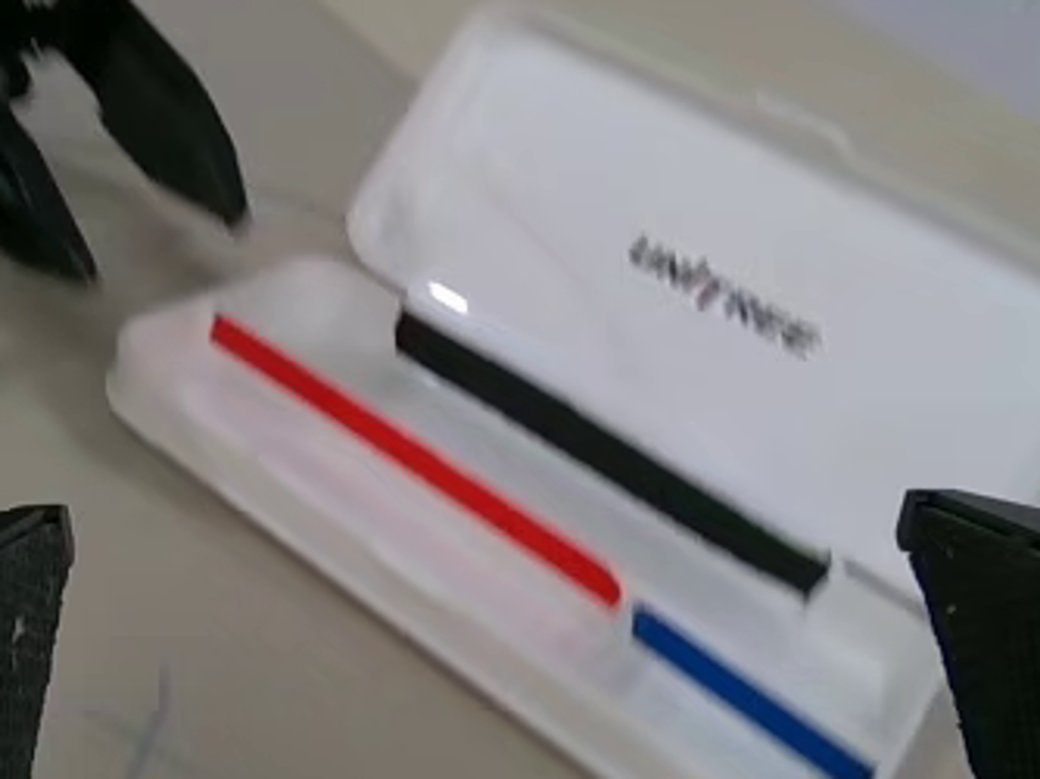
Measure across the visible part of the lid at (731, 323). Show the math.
Physical size ≈ 8.9 cm
Edges: (655, 457), (840, 132)
Size in the image = sqrt((840 - 655)^2 + (457 - 132)^2) = 374 px
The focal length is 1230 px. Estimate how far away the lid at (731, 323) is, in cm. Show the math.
Distance from the camera = focal length * physical size / size in the image = 1230 * 8.9 / 374 = 29.3 cm
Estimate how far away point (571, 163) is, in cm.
31.5
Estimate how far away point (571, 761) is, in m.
0.240
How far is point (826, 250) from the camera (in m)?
0.287
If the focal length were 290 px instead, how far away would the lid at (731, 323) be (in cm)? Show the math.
Distance from the camera = focal length * physical size / size in the image = 290 * 8.9 / 374 = 6.9 cm
